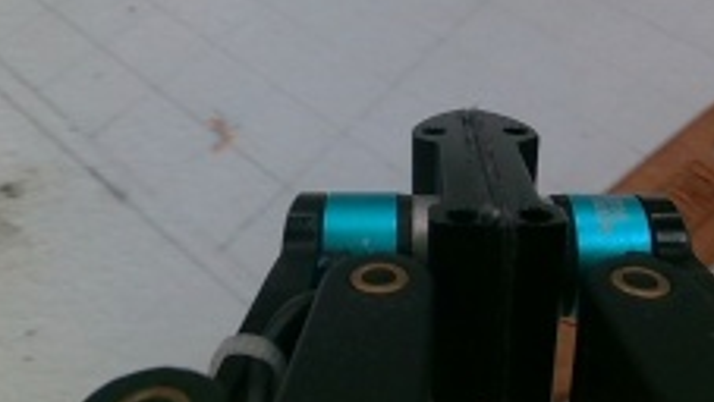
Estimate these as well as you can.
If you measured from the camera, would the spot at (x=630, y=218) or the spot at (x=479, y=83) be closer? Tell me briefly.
The spot at (x=630, y=218) is in front.

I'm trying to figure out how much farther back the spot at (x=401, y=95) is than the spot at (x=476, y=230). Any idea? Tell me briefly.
Around 9.9 cm deeper.

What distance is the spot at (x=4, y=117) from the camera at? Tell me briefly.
The camera is 17.3 cm from the spot at (x=4, y=117).

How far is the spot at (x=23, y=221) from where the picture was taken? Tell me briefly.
Estimated at 15.7 cm.

